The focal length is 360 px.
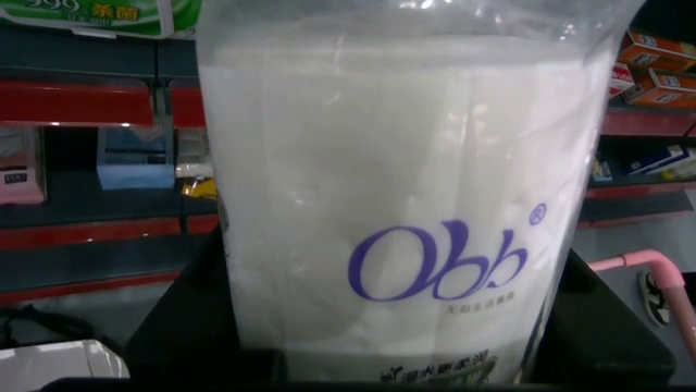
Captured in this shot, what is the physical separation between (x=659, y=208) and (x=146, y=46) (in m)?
2.181

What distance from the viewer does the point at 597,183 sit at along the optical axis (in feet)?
3.565

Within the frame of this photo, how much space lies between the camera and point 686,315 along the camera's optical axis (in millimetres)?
500

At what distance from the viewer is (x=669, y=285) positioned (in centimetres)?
53.2

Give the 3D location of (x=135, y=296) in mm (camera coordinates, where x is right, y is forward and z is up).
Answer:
(-597, 1023, -285)

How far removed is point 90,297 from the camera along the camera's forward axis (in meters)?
0.983

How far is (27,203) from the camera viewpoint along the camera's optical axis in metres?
0.589

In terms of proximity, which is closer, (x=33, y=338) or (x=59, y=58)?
(x=59, y=58)

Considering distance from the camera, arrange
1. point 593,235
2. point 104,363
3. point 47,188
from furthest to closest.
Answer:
1. point 593,235
2. point 104,363
3. point 47,188

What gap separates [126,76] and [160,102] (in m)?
0.032

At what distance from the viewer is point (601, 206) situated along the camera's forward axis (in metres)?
1.566

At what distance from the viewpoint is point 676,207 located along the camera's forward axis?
1.732 m

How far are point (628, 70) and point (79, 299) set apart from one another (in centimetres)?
130.2

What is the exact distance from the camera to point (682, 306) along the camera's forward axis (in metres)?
0.508

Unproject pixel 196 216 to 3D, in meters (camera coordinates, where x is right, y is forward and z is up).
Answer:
(-0.283, 0.687, -0.037)

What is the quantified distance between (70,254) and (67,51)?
2.755ft

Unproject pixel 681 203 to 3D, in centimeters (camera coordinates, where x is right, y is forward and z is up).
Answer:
(167.0, 174.9, -2.8)

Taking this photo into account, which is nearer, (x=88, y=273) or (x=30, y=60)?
(x=30, y=60)

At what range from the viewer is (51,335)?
0.873m

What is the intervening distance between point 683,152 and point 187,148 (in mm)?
1333

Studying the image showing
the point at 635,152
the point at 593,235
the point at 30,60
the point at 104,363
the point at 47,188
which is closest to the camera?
the point at 30,60

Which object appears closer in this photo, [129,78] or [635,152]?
[129,78]
